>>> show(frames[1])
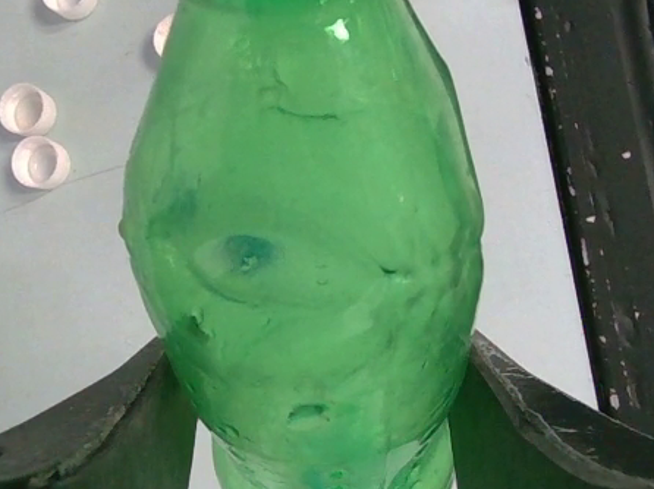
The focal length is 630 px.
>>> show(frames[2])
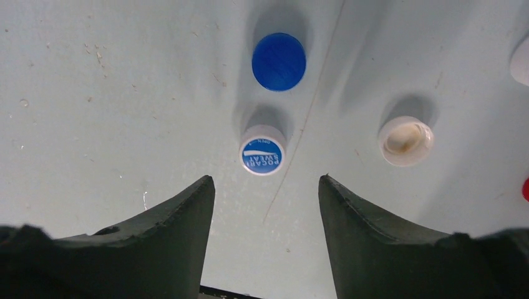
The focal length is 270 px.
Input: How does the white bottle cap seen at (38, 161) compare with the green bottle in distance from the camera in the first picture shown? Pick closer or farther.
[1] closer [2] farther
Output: 2
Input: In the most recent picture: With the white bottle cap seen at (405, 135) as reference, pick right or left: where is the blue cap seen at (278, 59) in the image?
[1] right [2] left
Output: 2
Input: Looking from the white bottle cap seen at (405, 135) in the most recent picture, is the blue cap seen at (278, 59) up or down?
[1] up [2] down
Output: 1
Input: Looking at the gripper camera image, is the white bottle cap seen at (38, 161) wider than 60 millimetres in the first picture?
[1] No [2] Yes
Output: 1
